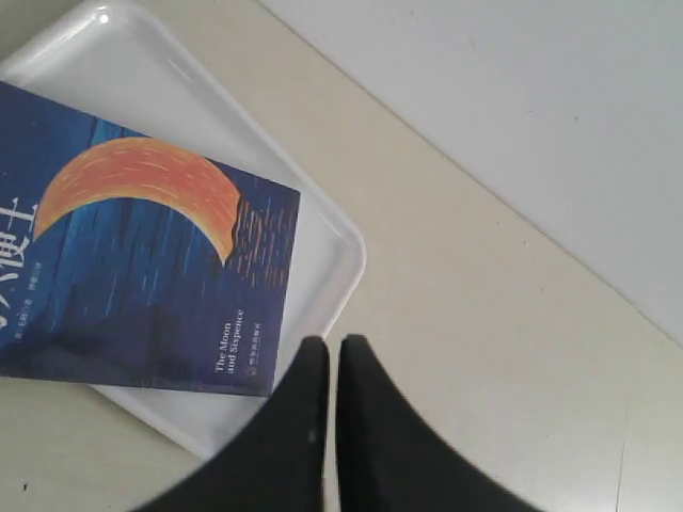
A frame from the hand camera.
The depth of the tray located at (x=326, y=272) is 0.404 meters.
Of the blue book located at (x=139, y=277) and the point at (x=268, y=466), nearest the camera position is the point at (x=268, y=466).
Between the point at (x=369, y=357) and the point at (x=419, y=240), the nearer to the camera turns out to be the point at (x=369, y=357).
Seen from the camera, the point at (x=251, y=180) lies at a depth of 0.362 meters.
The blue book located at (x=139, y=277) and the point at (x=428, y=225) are 0.260 meters apart.
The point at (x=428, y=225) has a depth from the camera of 0.474 meters.
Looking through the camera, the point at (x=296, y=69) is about 0.417 meters away.
